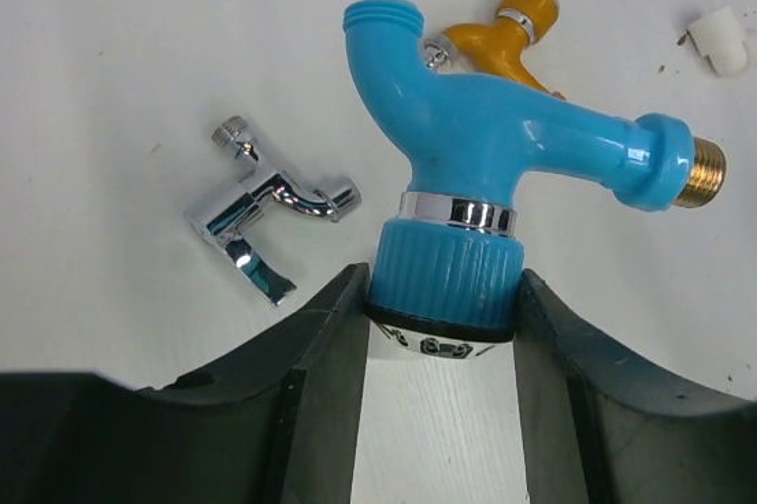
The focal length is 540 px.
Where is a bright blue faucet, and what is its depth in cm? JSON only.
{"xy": [472, 132], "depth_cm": 12.7}
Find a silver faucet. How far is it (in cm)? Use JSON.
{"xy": [232, 207], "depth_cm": 26.7}
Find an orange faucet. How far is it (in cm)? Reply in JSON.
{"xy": [527, 11], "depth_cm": 35.1}
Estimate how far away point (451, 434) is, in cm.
31.8
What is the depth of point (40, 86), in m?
0.27
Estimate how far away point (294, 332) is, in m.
0.10
